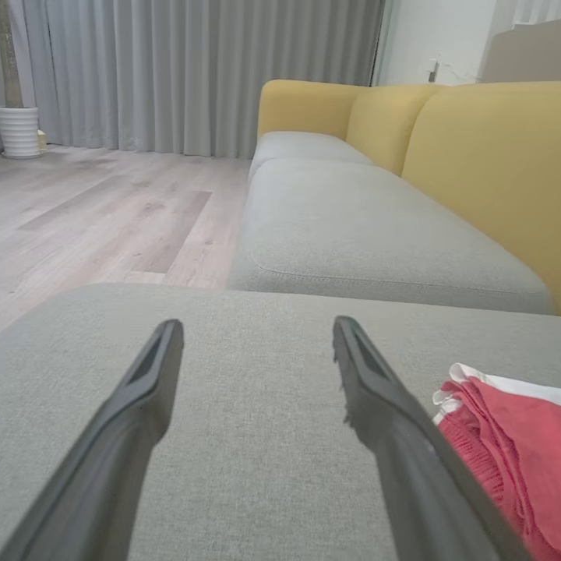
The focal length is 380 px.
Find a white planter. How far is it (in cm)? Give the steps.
Location: (17, 121)
Opposite edges: (0, 133), (38, 130)
Apparent size = √((38 - 0)² + (133 - 130)²) = 38 px
Real size ≈ 27.5 cm
Depth = focal length × real size / apparent size = 380 × 27.5 / 38 = 275.0 cm
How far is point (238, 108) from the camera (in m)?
3.507
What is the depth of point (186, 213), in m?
1.974
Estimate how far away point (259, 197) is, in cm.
103.3
